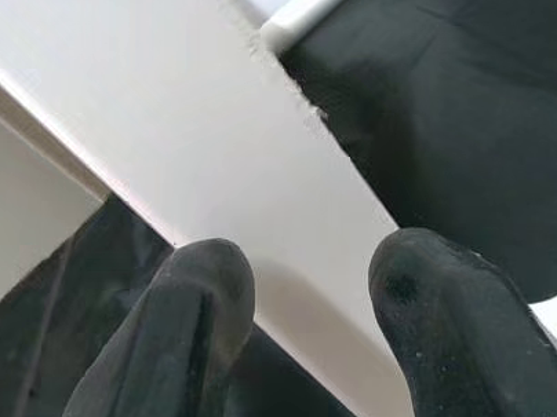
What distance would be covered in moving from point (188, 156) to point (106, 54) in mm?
23

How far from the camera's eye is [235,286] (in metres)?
0.085

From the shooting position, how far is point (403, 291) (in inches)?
3.43

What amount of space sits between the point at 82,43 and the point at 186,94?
0.065ft

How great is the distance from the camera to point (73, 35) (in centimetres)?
9.3

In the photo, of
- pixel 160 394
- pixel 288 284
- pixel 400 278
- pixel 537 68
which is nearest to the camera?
pixel 160 394

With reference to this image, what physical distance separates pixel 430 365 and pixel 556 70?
11.16 inches

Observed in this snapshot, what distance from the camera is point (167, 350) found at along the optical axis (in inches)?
2.50

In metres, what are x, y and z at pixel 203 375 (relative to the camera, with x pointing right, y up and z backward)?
(-0.009, -0.019, -0.063)

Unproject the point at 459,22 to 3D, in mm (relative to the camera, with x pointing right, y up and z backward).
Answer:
(134, 138, -420)

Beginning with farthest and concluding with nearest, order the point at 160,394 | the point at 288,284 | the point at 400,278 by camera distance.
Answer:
the point at 288,284, the point at 400,278, the point at 160,394

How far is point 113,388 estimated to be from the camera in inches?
2.39

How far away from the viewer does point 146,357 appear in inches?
2.48

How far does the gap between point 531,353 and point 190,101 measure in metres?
0.070

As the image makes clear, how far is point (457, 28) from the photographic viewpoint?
418mm

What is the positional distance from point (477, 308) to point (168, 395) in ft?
0.122

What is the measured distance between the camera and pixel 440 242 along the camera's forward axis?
0.088 m

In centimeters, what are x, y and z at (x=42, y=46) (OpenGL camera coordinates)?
(-3.9, 2.7, -9.1)

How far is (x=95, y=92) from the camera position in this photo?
9.6cm

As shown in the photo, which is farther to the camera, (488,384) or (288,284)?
(288,284)

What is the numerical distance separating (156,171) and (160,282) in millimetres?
28

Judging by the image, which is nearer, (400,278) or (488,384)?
(488,384)
